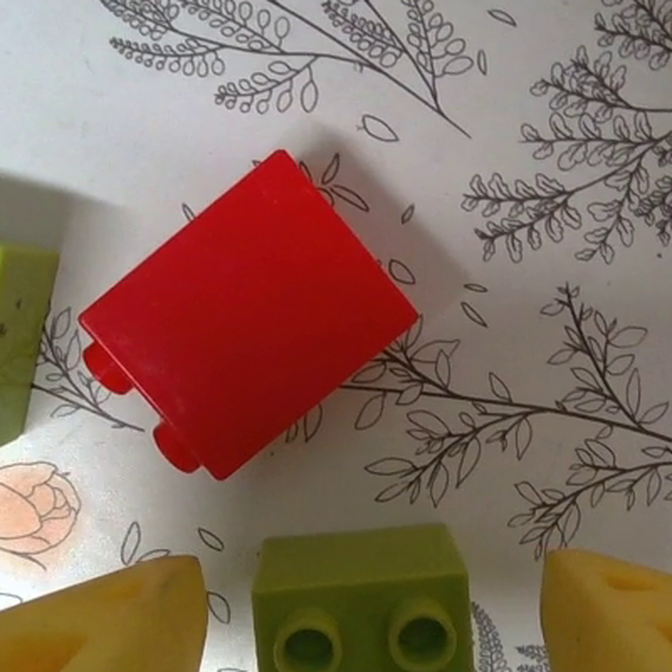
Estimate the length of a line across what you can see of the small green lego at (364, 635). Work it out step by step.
True span ≈ 3.1 cm
Endpoints: (256, 641), (470, 630)
Span in the image = √((470 − 256)² + (641 − 630)²) = 214 px
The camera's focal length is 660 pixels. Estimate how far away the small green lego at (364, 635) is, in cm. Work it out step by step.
Depth = focal length × true span / span in the image = 660 × 3.1 / 214 = 9.6 cm
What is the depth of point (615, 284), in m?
0.11
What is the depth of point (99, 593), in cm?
7.8
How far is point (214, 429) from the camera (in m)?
0.09
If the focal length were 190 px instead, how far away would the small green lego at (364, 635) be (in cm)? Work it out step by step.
Depth = focal length × true span / span in the image = 190 × 3.1 / 214 = 2.8 cm
